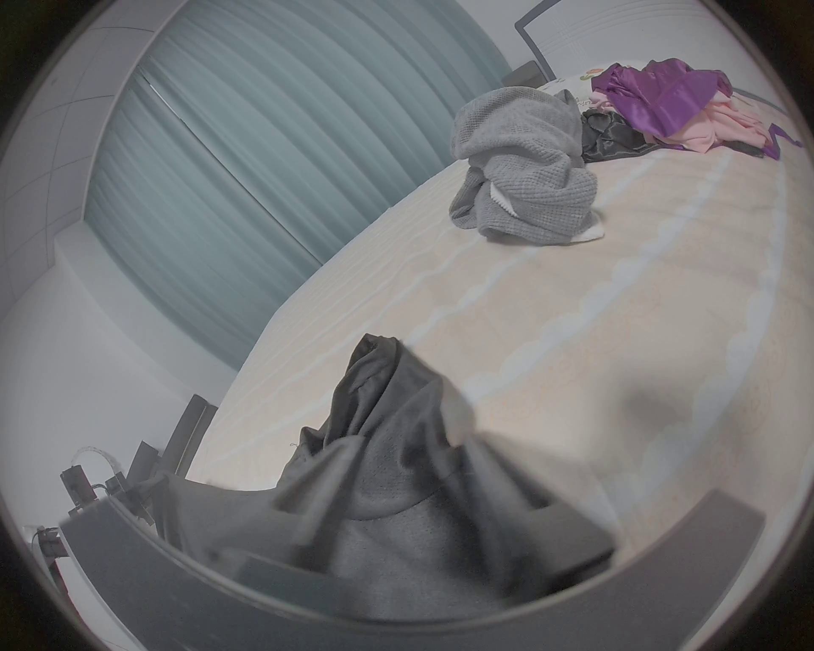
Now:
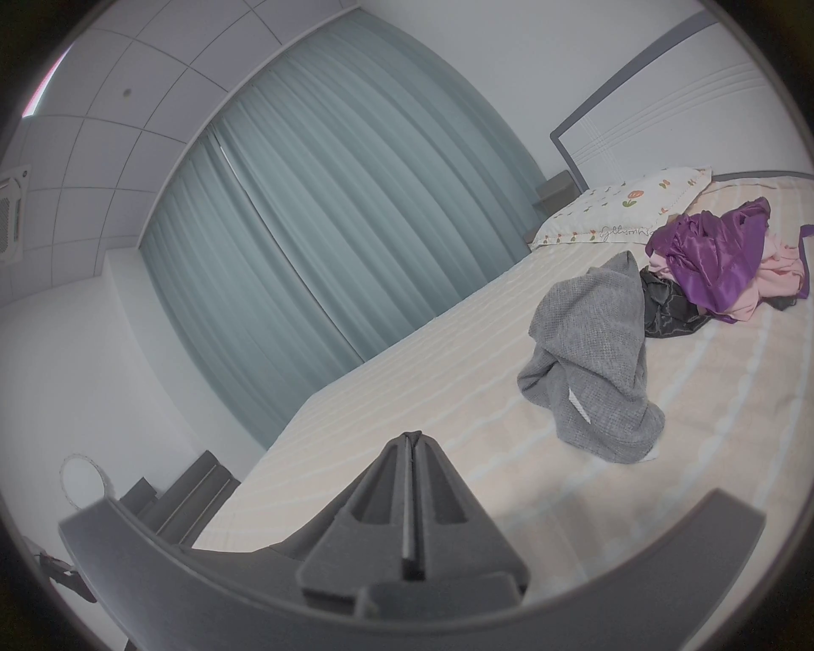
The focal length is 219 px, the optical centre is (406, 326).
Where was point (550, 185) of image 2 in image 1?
[516, 75]
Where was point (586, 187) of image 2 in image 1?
[554, 77]
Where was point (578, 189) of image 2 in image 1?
[544, 79]
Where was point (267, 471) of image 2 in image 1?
[239, 382]
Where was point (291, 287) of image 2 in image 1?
[240, 204]
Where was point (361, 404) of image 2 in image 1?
[315, 293]
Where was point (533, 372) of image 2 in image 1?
[462, 197]
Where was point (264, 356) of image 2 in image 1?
[227, 284]
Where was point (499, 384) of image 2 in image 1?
[435, 227]
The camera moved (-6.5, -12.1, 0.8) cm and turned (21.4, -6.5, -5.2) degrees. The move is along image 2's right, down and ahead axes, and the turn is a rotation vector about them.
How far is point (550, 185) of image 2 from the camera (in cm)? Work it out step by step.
Match in image 1: (516, 75)
Lens distortion: too large to triangulate
Depth by eye: about 102.8 cm
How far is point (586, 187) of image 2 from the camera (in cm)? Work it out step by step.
Match in image 1: (554, 77)
Lens distortion: too large to triangulate
Depth by eye: about 78.8 cm
